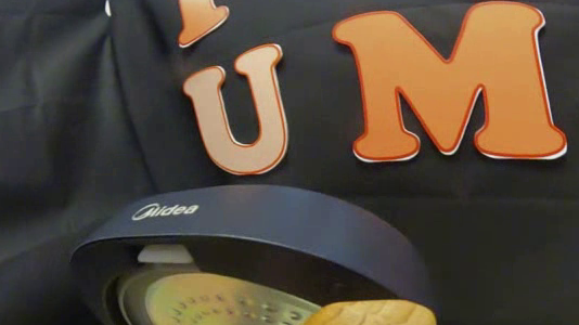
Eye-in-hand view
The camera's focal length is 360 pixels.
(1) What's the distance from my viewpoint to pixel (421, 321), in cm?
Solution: 7.2 centimeters
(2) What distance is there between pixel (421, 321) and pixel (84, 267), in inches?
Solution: 6.1 inches
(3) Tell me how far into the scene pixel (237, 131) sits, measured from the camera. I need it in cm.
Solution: 74.1 centimeters
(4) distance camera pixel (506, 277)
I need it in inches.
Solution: 19.2 inches
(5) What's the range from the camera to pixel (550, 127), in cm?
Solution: 43.5 centimeters
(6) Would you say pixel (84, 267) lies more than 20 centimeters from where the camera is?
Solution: no
